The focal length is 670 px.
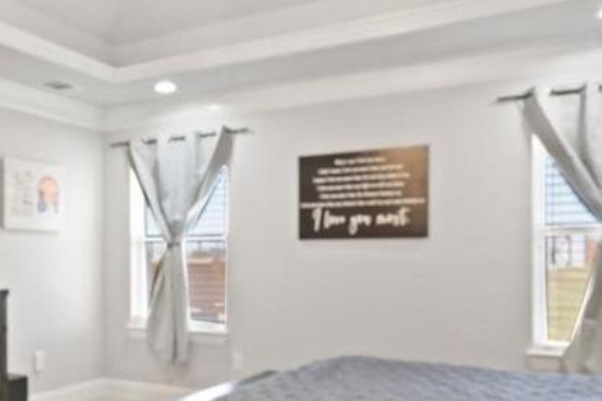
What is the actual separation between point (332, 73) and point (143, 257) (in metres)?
2.17

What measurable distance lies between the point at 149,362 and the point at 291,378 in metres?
2.84

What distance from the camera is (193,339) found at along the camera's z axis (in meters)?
5.19

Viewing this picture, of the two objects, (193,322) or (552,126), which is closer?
(552,126)

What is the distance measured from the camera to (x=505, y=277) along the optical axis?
175 inches

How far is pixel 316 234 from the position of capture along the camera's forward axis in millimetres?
4916

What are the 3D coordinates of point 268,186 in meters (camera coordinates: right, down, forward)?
(-0.27, -0.10, 5.12)

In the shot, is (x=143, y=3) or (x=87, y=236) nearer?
(x=143, y=3)

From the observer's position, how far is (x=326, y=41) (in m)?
4.29

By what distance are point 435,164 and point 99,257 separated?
287 centimetres

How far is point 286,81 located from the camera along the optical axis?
16.5ft

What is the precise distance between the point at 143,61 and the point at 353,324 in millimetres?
2449

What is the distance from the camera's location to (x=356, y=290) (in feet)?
15.7

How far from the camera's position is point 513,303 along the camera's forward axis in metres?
4.40

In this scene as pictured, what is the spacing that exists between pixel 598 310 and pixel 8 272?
3872mm

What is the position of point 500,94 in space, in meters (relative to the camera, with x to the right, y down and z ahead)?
(1.21, -0.63, 4.55)

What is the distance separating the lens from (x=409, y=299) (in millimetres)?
4641

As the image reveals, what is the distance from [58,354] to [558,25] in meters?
4.09

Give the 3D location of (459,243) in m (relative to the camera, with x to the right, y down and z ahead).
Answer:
(1.00, 0.30, 4.56)

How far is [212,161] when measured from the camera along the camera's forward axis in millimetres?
5189
